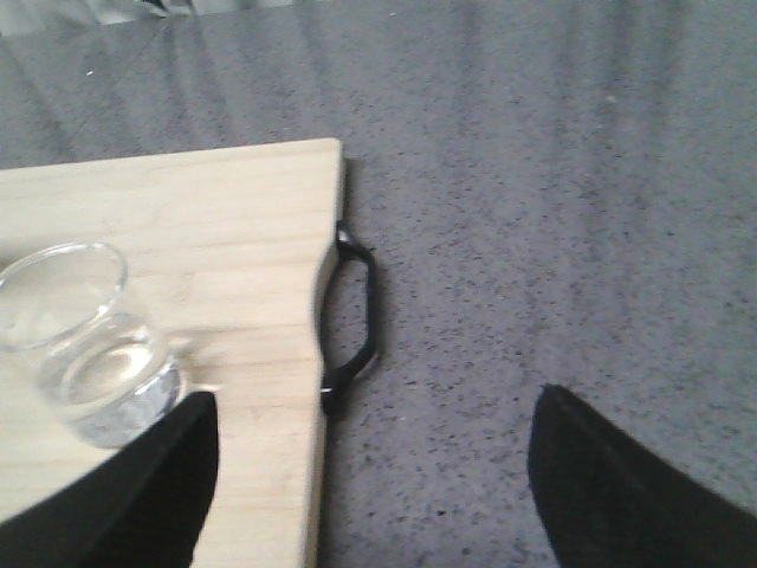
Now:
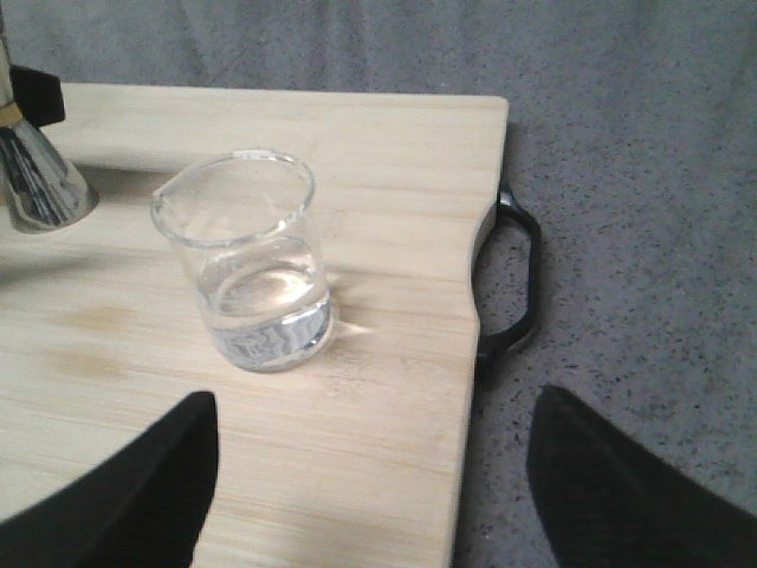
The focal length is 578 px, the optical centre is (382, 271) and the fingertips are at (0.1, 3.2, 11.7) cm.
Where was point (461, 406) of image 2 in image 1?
[308, 443]
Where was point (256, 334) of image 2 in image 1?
[111, 411]
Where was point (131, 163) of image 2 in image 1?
out of view
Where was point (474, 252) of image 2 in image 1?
[318, 292]
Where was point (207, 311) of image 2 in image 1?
[57, 401]
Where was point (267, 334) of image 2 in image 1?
[123, 408]
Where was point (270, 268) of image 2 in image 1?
[112, 346]
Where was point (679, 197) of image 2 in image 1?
[495, 209]
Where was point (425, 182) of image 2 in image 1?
[267, 232]
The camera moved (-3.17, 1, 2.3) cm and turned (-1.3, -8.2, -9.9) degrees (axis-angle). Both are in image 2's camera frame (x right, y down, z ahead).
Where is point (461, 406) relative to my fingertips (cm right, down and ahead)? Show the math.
Same point in image 1: (308, 443)
Lens distortion: small
With the camera's turn undone = (308, 443) rotated by (1.3, 8.2, 9.9) degrees = (364, 419)
Shift in x = 364 − 461 = -97 px
Pixels from centre = 364 − 382 = -18 px
Depth = (focal length × move right − pixels from centre × move ahead) / shift = (578 × (-3.17) − (-18) × 2.3) / (-97) = (-1832.26 − (-41.4)) / (-97) = -1790.86 / (-97) = 18.5 cm
Right of the camera = (x − centre x) × depth / focal length = (461 − 382) × 18.5 / 578 = 2.5 cm
Down from the camera = (y − centre y) × depth / focal length = (406 − 271) × 18.5 / 578 = 4.3 cm
From the fingertips = (right, down, depth) − fingertips = (2.5, 4.3, 18.5) − (0.1, 3.2, 11.7) = (2.4, 1.1, 6.8) cm
Between the fingers? no
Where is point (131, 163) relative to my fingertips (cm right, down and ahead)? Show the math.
Same point in image 1: out of view, so can't triangulate
Estimated depth ≈ 31.4 cm
Right of the camera ≈ -13.5 cm
Down from the camera ≈ -5.8 cm
From the fingertips = (right, down, depth) − fingertips = (-13.5, -5.8, 31.4) − (0.1, 3.2, 11.7) = (-13.6, -9.0, 19.7) cm
Between the fingers? no
